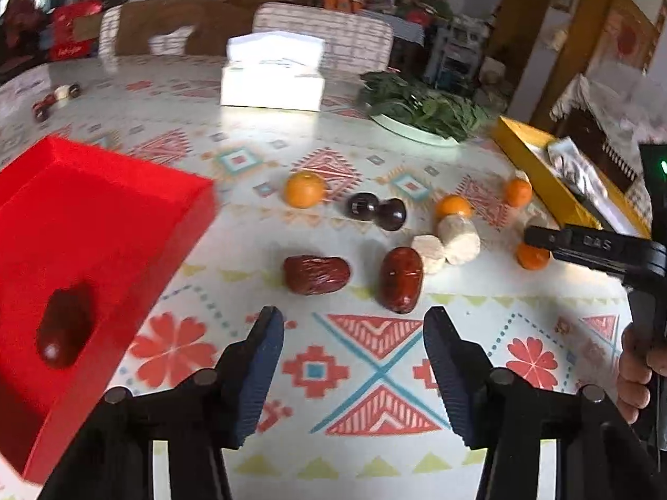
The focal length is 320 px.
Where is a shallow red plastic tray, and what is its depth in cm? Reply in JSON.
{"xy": [79, 238], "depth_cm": 18.2}
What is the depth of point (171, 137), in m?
0.314
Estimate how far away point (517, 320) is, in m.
0.231
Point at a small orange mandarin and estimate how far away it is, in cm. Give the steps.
Position in the image: (453, 203)
Opposite edges: (435, 209), (471, 204)
Span in the image = √((471 − 435)² + (209 − 204)²) = 36 px
Physical span ≈ 3.3 cm
Distance = focal length × physical span ÷ span in the image = 320 × 3.3 ÷ 36 = 29.3 cm
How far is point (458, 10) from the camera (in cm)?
381.6
